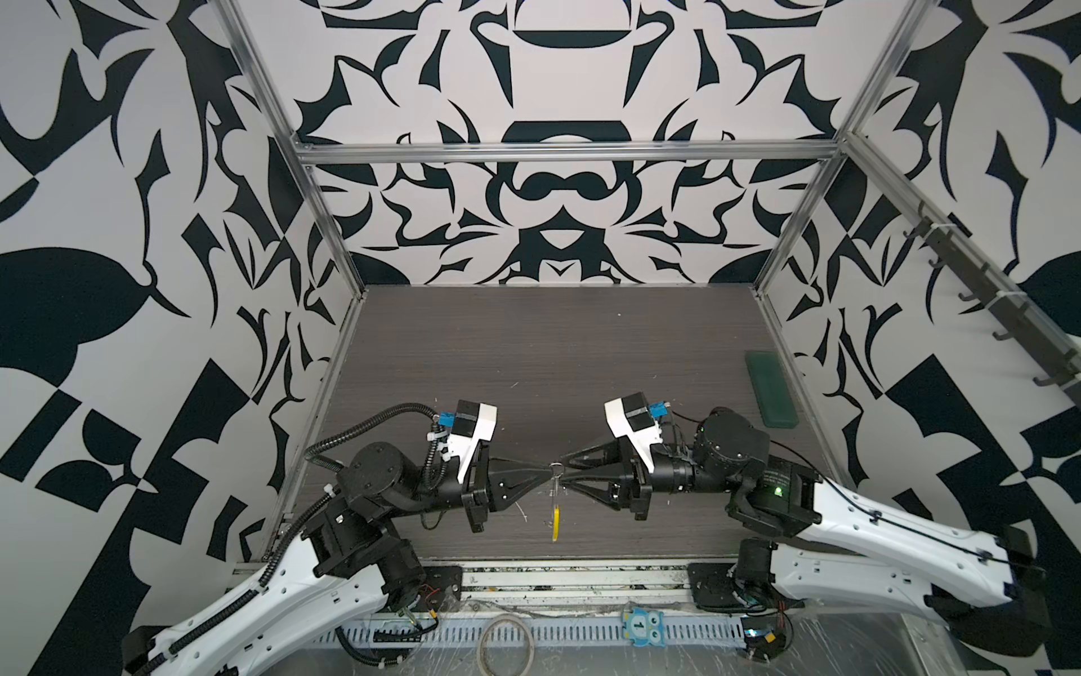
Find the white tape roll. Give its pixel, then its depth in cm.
(480, 649), 68.1 cm
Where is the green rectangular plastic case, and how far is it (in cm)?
(770, 378), 103.1 cm
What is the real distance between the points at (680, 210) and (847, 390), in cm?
56.5
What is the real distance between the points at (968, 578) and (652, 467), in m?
0.315
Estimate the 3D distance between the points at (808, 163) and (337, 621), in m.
1.260
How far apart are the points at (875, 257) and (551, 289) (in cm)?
75.6
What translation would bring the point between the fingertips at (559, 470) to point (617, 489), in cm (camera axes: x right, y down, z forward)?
6.7, 1.5, -2.2
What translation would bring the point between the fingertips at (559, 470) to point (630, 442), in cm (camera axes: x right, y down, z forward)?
7.5, -4.9, -5.5
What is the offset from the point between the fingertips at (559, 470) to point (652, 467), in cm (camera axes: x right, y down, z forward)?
10.4, -1.6, -3.8
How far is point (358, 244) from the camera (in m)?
1.155
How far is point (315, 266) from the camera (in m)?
1.061
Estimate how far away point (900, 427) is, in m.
0.762
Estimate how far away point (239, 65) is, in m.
0.794
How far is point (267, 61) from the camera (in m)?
0.820
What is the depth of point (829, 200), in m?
1.002
